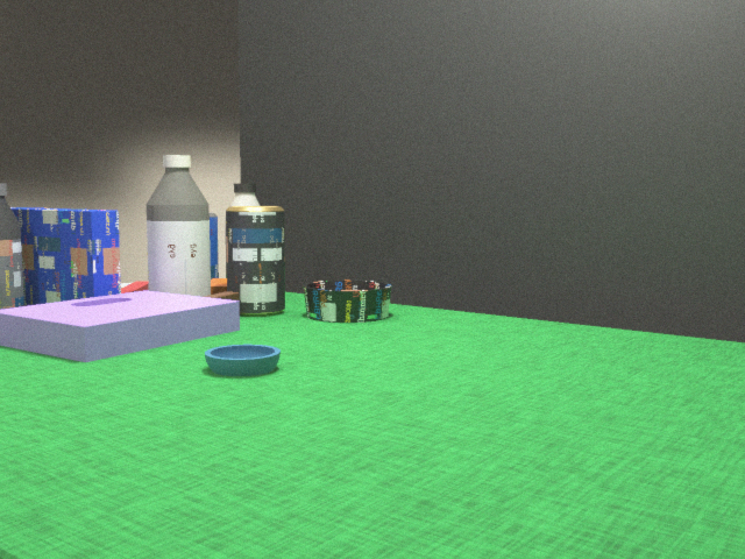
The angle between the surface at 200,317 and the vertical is 0°.
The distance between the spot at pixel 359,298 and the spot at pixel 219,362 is 265 mm.
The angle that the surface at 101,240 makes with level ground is 90°.
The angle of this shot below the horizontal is 7°.
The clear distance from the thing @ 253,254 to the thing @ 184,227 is 19 mm.
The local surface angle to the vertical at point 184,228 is 0°.
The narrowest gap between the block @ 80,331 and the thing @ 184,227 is 5 mm.
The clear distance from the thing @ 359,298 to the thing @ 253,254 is 25 mm.
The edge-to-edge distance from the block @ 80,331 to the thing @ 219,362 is 93 mm.
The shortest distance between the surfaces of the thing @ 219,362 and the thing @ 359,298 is 197 mm.
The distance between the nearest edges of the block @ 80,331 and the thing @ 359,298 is 91 mm.
